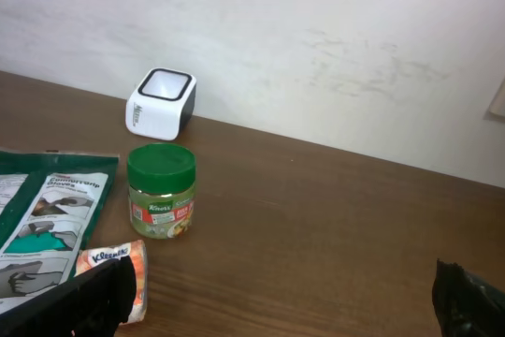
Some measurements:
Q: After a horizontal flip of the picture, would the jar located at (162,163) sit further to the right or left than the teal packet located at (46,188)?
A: left
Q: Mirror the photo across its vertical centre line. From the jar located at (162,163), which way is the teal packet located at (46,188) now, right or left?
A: right
